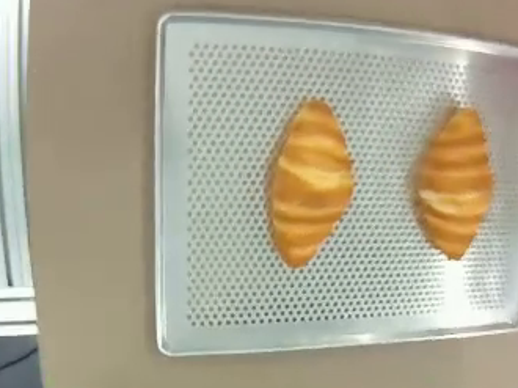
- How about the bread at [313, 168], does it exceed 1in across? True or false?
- true
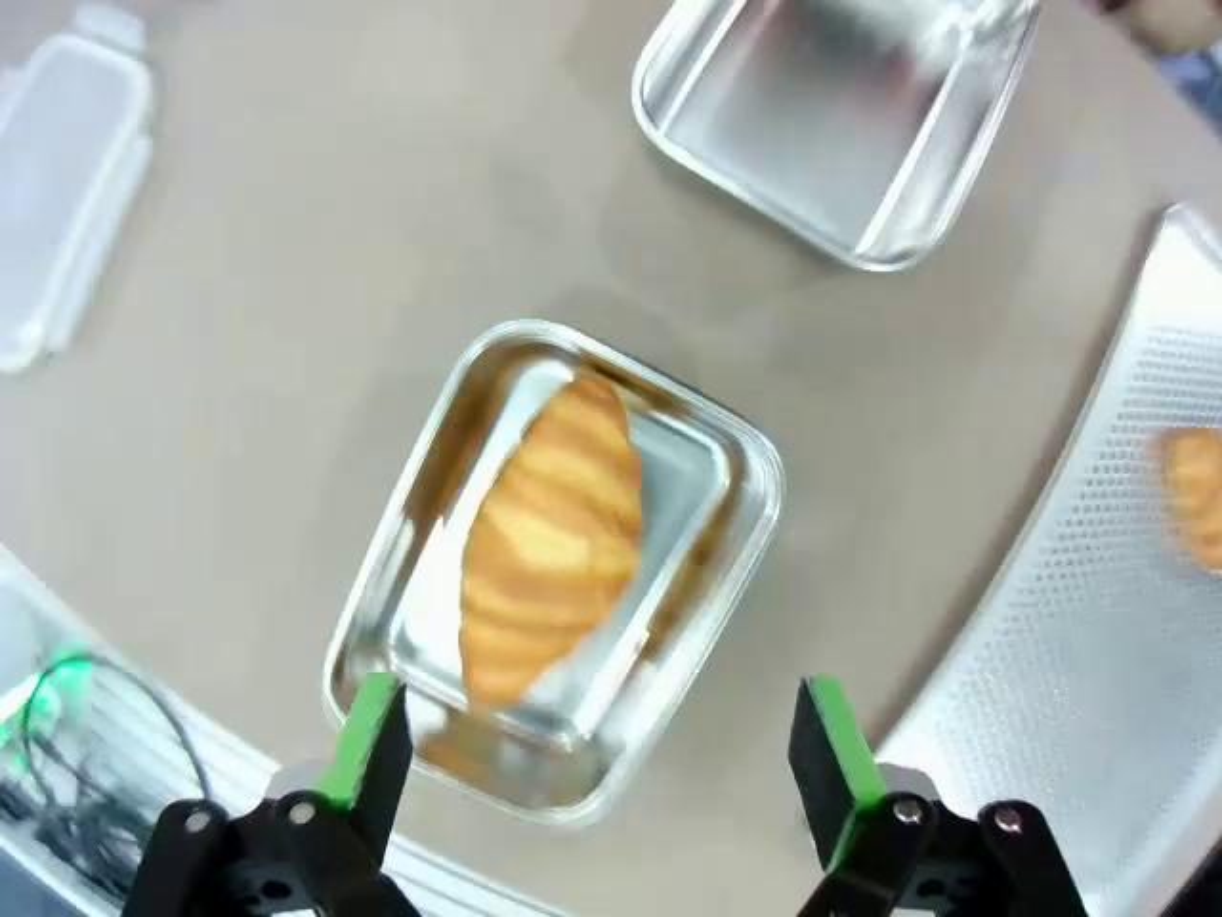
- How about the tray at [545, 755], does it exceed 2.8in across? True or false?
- true
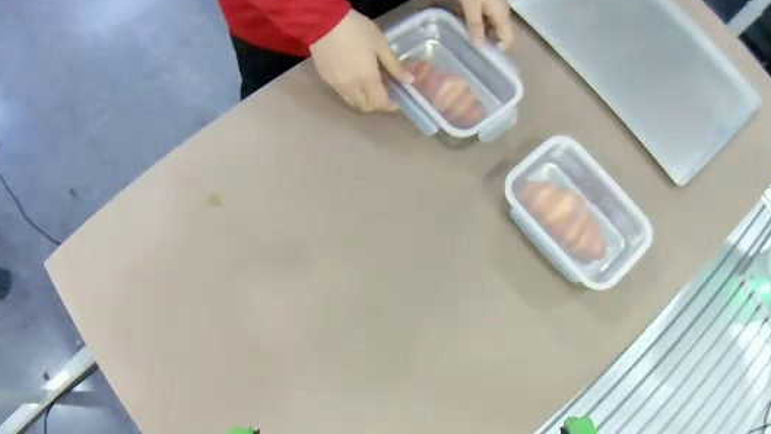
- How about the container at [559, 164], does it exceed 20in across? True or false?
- false
